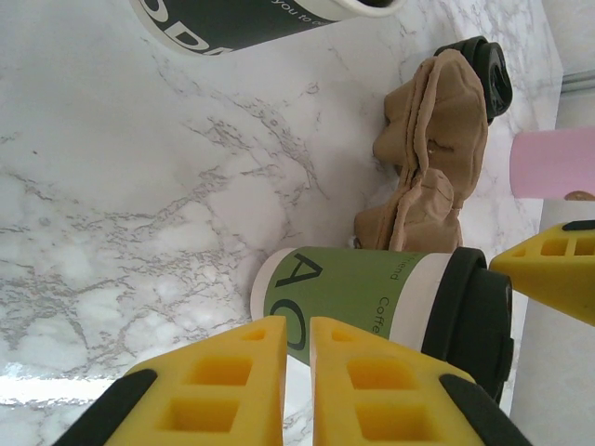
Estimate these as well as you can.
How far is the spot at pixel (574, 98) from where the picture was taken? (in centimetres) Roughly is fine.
78 centimetres.

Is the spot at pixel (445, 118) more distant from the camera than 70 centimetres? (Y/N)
N.

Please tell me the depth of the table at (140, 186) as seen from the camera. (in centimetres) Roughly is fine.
18 centimetres.

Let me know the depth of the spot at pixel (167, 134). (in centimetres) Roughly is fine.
18 centimetres.

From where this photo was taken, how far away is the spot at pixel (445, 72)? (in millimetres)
278 millimetres.

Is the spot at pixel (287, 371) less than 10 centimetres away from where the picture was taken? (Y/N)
N.

